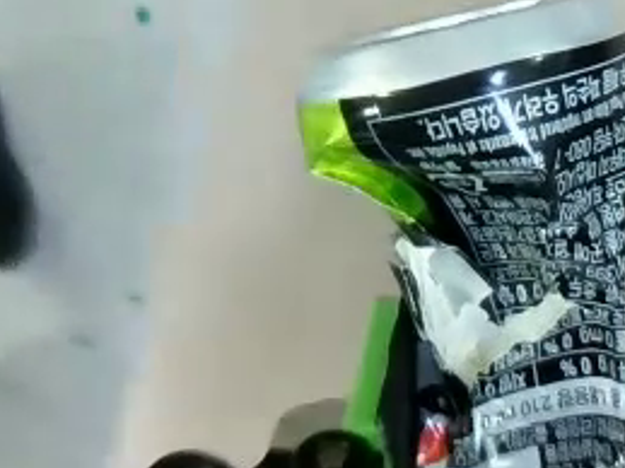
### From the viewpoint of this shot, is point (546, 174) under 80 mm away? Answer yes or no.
No.

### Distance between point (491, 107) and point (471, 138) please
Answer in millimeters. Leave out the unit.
5

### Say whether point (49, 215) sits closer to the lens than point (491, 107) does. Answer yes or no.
No.

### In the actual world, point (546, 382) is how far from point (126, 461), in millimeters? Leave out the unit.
197

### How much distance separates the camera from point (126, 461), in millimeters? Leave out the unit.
285

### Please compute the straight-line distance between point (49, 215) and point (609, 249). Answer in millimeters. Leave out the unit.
1062

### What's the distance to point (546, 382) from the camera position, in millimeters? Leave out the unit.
123

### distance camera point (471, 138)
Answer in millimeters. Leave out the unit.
112

